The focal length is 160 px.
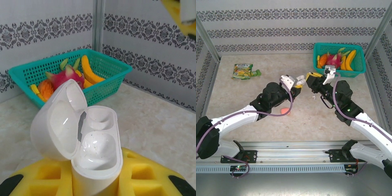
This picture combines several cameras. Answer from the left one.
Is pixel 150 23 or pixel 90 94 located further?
pixel 150 23

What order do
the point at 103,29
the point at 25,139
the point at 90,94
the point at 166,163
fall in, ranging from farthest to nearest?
the point at 103,29 > the point at 90,94 > the point at 25,139 > the point at 166,163

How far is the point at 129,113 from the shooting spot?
530mm

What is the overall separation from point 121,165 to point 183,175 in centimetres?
38.1

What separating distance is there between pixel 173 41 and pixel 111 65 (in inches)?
9.17

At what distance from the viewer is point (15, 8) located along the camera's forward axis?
46.1cm

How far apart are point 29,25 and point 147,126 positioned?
48.9 centimetres

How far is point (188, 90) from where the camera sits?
60.7 centimetres

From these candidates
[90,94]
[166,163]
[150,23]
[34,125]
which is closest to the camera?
[34,125]

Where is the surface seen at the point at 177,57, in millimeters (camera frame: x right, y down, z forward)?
(287, -147, 585)

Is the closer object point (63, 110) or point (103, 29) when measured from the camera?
point (63, 110)

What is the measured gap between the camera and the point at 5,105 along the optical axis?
20.78 inches

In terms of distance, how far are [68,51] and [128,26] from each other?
10.58 inches

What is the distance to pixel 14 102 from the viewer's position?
0.543 meters

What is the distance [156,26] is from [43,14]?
40.1 centimetres

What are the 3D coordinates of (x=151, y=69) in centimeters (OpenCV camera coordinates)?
(22.0, -11.9, 66.9)

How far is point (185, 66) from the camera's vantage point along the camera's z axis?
1.904ft

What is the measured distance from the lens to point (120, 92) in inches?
24.71

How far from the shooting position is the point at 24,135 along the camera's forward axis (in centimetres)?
43.2

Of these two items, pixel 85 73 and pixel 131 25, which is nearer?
pixel 85 73

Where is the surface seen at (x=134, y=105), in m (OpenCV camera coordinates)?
(0.127, 0.025, 0.565)

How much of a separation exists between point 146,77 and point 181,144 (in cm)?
34.1

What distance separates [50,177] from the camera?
7.2cm
